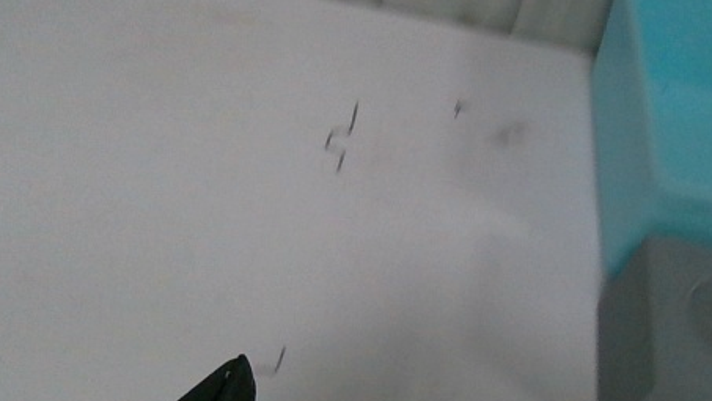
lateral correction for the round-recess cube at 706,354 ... Right.
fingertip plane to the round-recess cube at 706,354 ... 15 centimeters.
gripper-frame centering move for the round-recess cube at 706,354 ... Right by 12 centimeters, down by 13 centimeters.
